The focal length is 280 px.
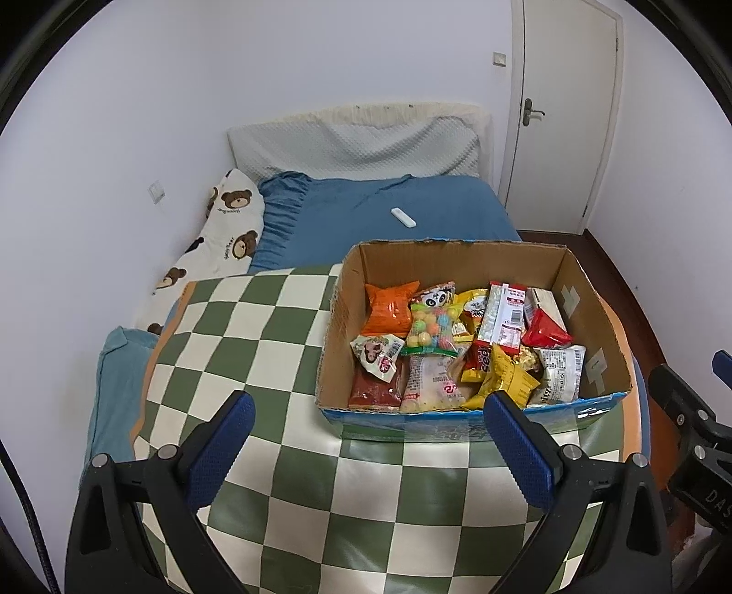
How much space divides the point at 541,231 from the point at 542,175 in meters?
0.503

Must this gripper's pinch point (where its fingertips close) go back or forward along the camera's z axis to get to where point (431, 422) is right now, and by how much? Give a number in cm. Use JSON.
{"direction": "forward", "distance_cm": 11.8}

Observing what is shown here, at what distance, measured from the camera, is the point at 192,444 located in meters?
0.069

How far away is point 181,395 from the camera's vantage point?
1.245ft

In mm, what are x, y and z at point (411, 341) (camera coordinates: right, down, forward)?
(58, 44, 374)

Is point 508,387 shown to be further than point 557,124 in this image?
No

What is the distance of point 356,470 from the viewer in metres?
0.306

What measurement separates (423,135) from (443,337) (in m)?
1.486

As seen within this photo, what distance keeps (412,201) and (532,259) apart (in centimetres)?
107.6

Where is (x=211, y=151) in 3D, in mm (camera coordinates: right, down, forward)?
(-908, -912, 1260)

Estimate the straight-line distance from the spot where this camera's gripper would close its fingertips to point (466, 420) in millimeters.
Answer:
158

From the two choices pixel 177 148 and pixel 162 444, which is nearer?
pixel 162 444

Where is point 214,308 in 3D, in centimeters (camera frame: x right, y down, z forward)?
(-30.4, 0.1, 49.8)

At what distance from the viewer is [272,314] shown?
1.546ft

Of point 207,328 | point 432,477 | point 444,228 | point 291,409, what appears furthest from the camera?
point 444,228

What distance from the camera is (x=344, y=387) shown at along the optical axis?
0.346 metres

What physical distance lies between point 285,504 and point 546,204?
93.17 inches

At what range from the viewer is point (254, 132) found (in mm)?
1378

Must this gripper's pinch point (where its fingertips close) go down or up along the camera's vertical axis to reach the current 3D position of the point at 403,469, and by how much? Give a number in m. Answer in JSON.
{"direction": "down", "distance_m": 0.161}

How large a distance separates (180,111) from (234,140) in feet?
1.666

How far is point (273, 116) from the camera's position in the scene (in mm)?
1338

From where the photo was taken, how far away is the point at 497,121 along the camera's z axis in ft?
4.441

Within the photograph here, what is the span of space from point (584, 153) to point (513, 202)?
77.5cm

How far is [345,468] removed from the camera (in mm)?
309

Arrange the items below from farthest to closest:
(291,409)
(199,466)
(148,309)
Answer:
1. (148,309)
2. (291,409)
3. (199,466)

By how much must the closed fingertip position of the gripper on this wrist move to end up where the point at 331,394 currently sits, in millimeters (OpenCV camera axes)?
(-40, 61, 171)
